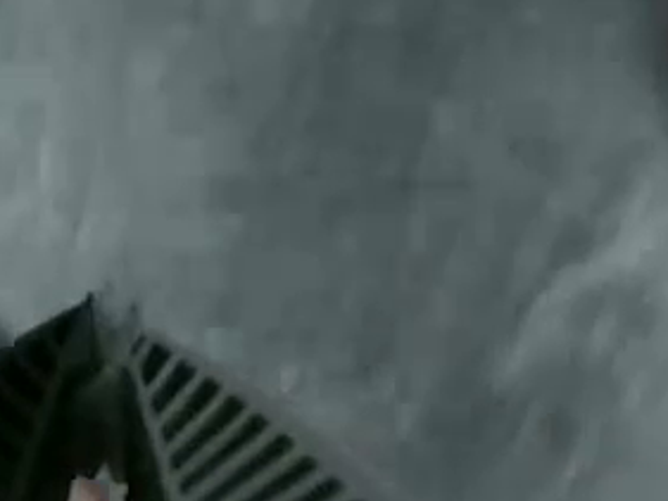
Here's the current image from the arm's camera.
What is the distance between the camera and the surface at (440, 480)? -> 0.224m
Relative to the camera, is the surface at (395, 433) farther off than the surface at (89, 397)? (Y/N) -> Y
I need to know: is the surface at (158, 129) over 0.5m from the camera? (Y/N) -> N
